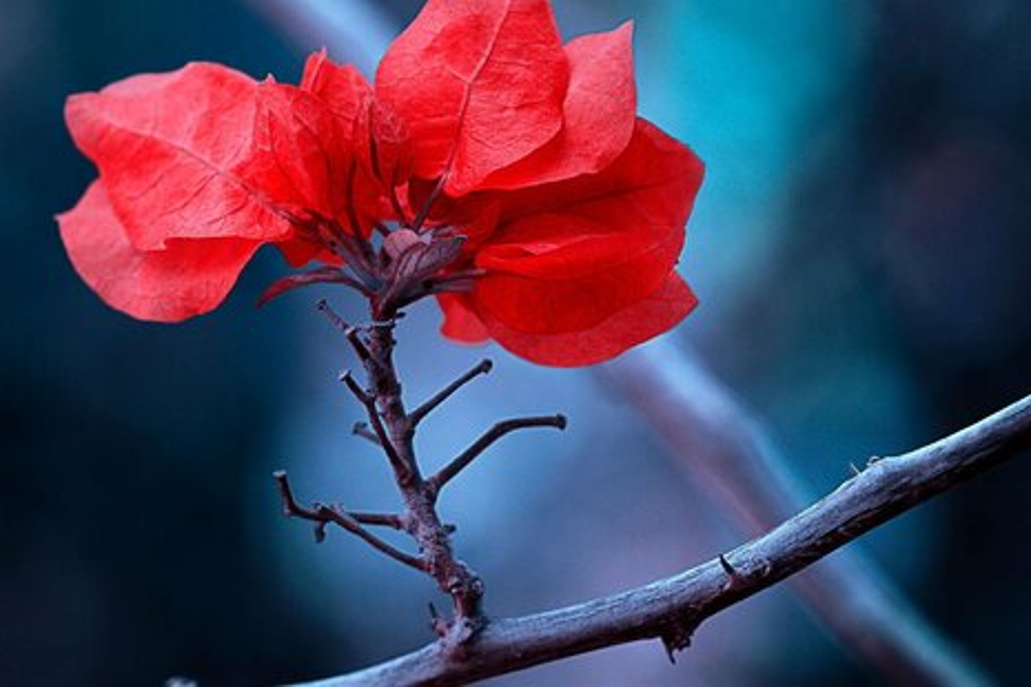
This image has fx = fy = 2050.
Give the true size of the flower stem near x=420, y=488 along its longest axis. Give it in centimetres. 4.5
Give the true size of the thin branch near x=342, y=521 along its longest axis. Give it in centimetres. 2.3
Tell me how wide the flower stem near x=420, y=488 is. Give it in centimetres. 0.4
